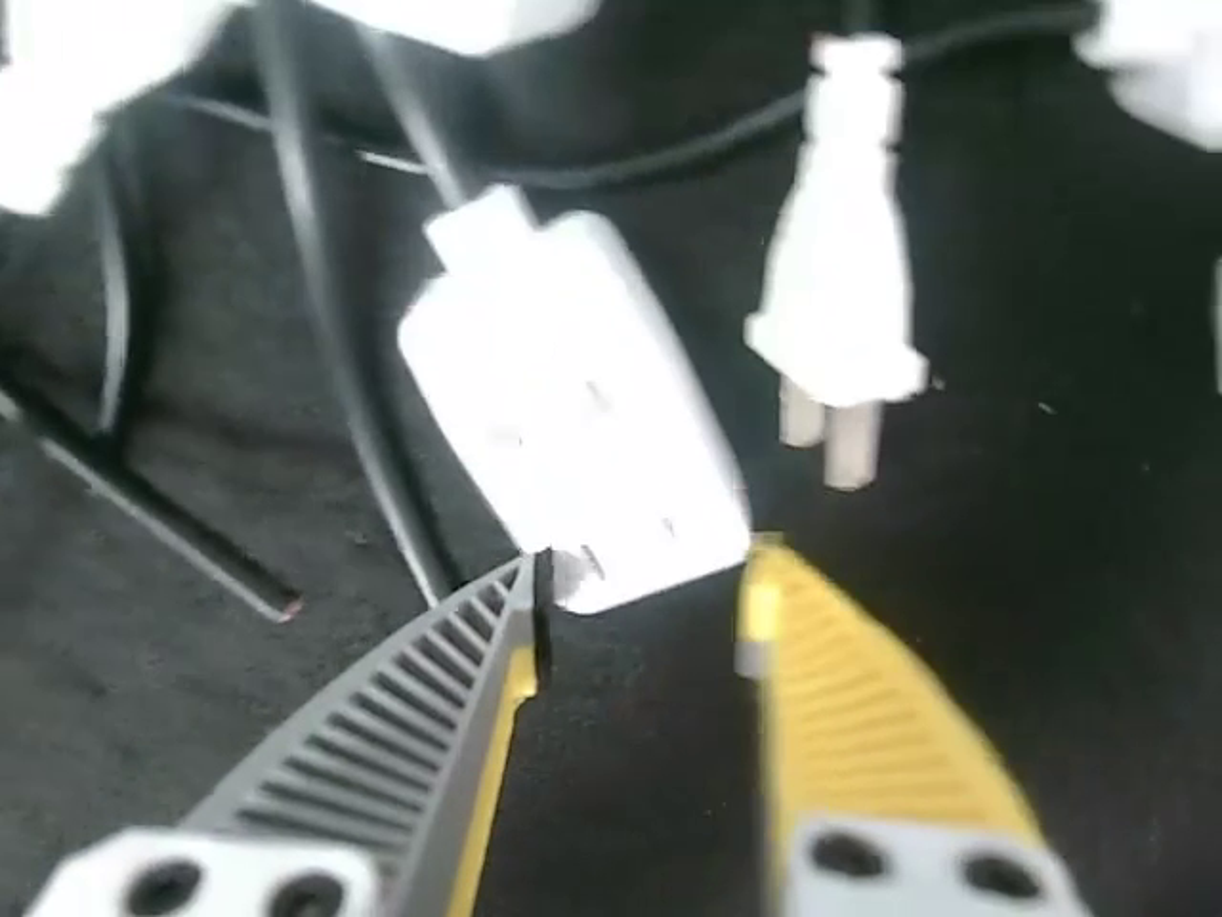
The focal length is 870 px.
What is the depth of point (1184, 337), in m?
0.122
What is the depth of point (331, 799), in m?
0.084
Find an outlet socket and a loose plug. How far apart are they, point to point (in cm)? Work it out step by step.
Outlet socket: pixel (573, 411), depth ≈ 11.5 cm
Loose plug: pixel (842, 287), depth ≈ 10.3 cm
Gap across the image ≈ 3.5 cm
Depth gap = 11.5 - 10.3 = 1.2 cm
Distance = √(gap across the image² + depth gap²) = √(3.5² + 1.2²) = 3.7 cm
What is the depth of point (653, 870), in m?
0.173
